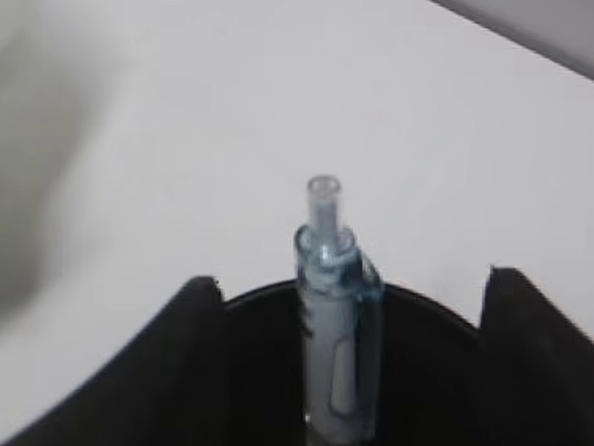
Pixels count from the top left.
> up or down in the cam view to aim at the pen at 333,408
Down.
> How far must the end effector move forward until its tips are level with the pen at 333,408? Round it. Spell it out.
One centimetre.
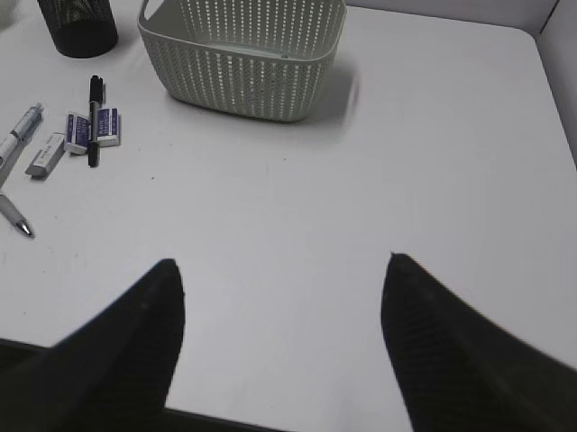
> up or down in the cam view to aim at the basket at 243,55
Up.
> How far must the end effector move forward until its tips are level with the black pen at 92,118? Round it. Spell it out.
Thirty-seven centimetres.
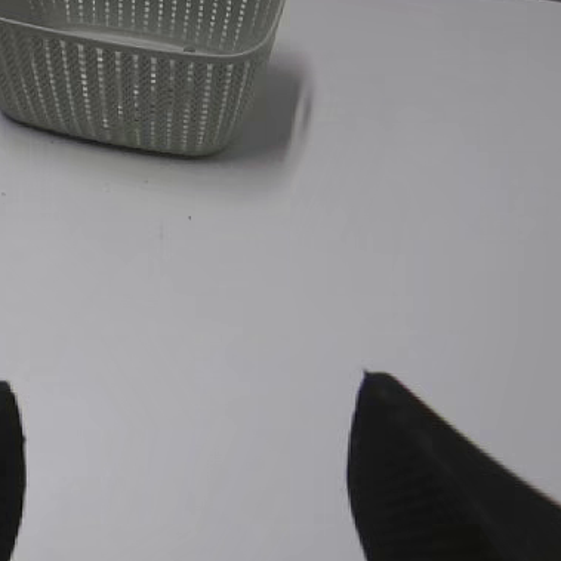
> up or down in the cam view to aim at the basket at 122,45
Up.
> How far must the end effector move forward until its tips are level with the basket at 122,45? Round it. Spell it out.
Thirty-four centimetres.
